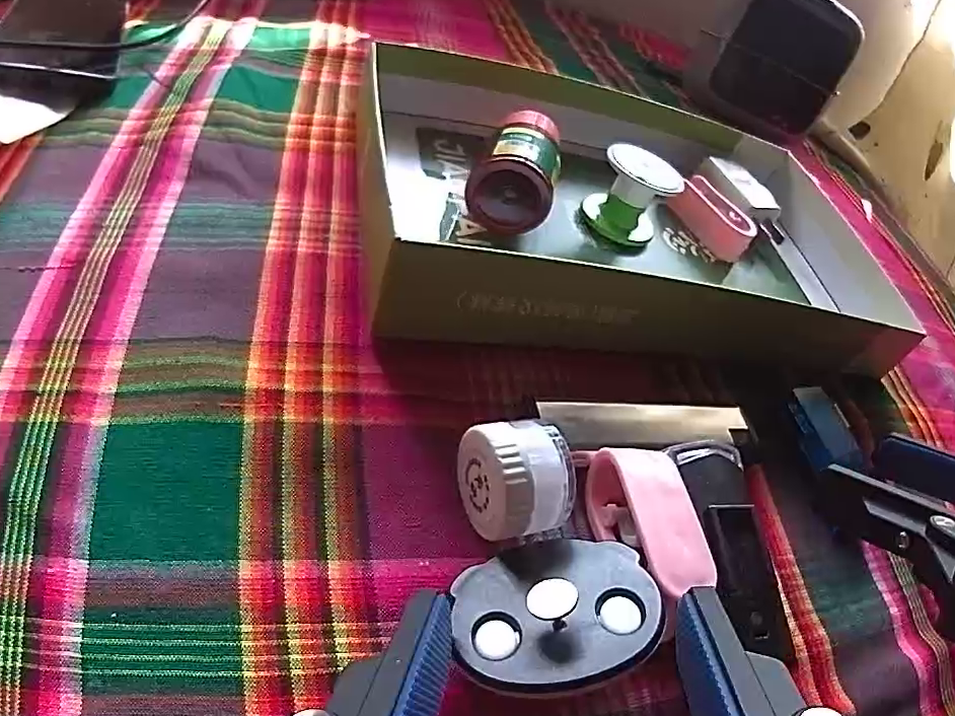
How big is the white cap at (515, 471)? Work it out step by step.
True size: about 2.8 cm
Endpoints: (511, 421), (521, 542)
Size in the image = sqrt((521 - 511)^2 + (542 - 421)^2) = 121 px
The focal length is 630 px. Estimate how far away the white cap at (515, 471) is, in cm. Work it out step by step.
Depth = focal length * true size / size in the image = 630 * 2.8 / 121 = 14.6 cm
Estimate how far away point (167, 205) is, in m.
0.17
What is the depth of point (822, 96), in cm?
40.2
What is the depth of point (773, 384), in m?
0.23
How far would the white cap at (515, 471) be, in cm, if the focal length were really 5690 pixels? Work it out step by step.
Depth = focal length * true size / size in the image = 5690 * 2.8 / 121 = 131.7 cm
